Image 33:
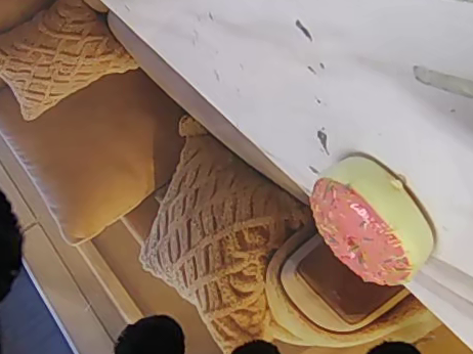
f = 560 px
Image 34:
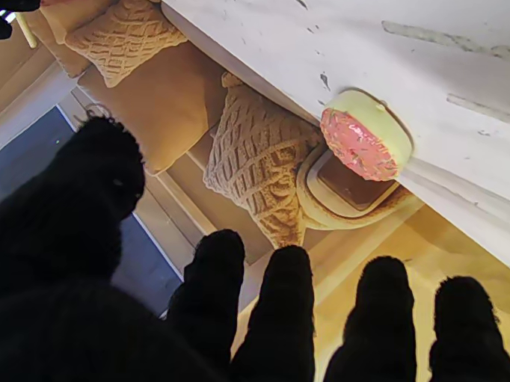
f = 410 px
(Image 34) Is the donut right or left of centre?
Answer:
right
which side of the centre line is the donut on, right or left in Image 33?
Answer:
right
